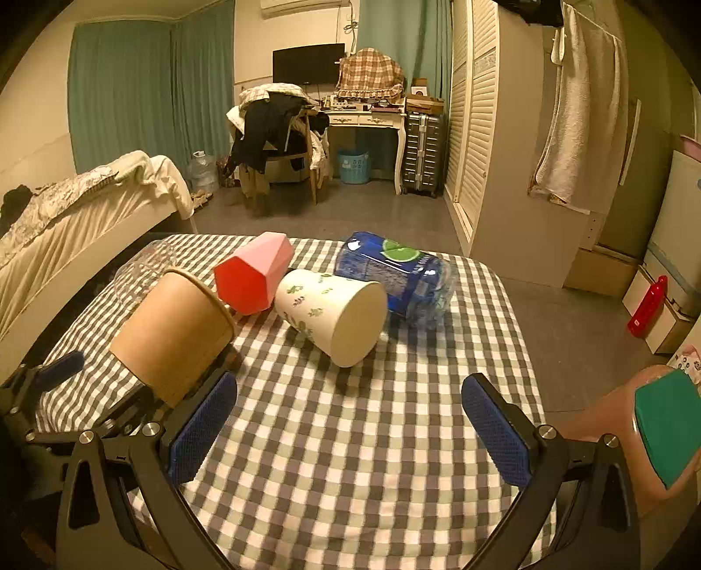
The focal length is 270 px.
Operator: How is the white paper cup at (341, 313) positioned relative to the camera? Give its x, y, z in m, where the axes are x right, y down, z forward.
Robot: (-0.006, 0.013, 0.183)
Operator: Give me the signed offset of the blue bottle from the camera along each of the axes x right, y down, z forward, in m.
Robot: (0.055, -0.012, 0.218)
